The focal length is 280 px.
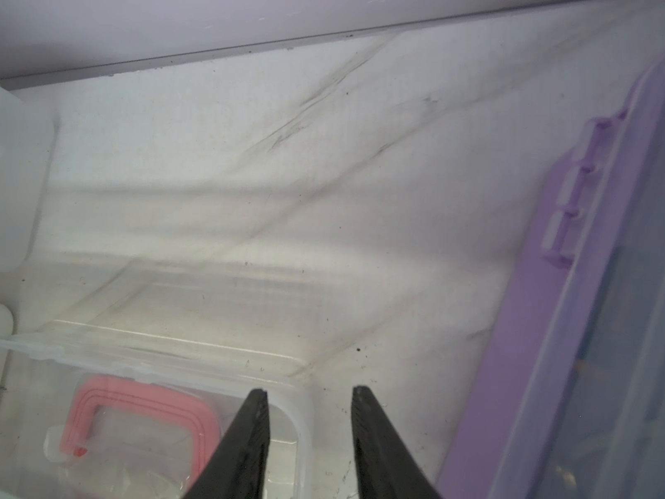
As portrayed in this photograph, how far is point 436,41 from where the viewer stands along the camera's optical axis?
0.612 feet

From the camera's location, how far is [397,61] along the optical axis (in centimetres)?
19.0

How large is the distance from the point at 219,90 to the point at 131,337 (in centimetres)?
19.1

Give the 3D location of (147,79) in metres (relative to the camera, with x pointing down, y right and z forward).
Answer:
(-0.137, -0.160, 0.226)

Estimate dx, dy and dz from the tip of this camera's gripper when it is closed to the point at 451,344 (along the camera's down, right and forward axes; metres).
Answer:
(0.001, 0.075, 0.071)

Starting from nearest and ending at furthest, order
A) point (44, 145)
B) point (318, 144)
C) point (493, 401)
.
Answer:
point (493, 401), point (318, 144), point (44, 145)

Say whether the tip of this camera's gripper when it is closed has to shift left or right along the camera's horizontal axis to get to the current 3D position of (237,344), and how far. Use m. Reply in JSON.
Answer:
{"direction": "left", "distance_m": 0.057}

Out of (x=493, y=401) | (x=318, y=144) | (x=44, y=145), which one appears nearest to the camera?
(x=493, y=401)

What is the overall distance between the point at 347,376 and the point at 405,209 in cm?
10.2

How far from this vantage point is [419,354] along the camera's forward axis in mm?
168

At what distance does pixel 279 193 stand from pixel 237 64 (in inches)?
4.20

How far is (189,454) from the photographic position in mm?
186

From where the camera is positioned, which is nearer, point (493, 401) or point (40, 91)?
point (493, 401)

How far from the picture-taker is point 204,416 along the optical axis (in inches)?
7.31

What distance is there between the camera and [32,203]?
0.226m

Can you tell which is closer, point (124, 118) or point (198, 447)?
point (198, 447)

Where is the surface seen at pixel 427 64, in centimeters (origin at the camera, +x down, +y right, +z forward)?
(-11.1, 6.1, 18.6)

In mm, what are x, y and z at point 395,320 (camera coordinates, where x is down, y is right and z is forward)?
(40, 37, 172)

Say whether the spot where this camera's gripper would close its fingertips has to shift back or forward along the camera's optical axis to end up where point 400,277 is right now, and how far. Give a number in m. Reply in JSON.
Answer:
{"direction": "forward", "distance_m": 0.079}

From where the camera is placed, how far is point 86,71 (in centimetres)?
24.2

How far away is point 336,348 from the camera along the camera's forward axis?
0.577ft

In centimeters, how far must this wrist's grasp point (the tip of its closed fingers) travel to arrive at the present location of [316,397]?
8.7

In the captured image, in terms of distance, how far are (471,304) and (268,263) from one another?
0.414ft

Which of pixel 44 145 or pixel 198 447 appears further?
pixel 44 145

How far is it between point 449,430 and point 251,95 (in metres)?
0.242

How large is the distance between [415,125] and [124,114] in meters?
0.239

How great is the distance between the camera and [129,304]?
20.5cm
